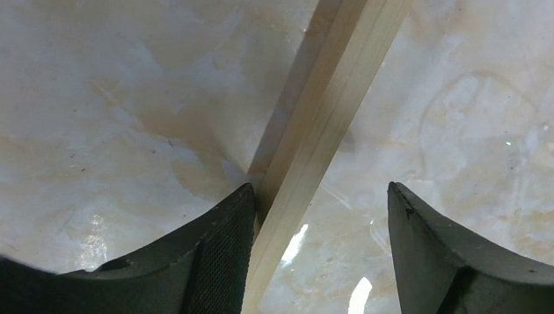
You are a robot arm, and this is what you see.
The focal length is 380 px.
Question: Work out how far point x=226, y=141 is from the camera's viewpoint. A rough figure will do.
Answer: About 14 cm.

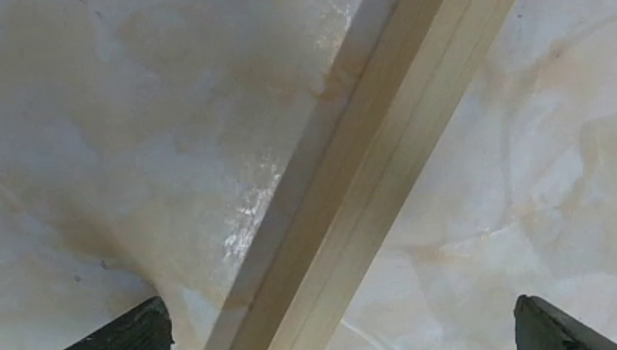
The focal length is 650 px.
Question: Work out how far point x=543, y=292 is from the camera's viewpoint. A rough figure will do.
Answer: About 20 cm.

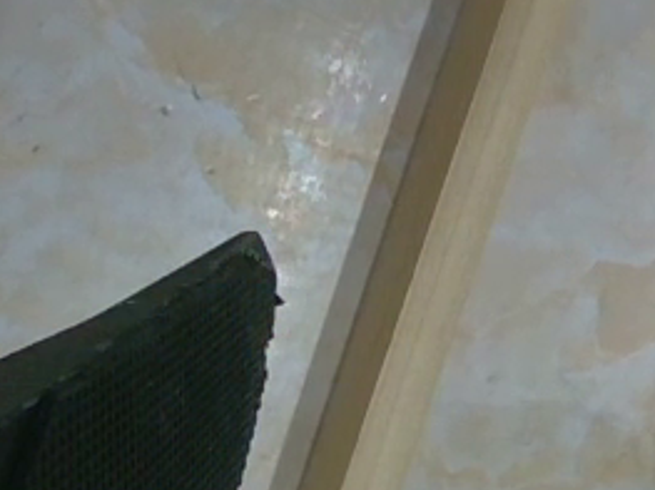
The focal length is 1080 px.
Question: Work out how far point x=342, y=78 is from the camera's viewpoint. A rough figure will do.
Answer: About 22 cm.

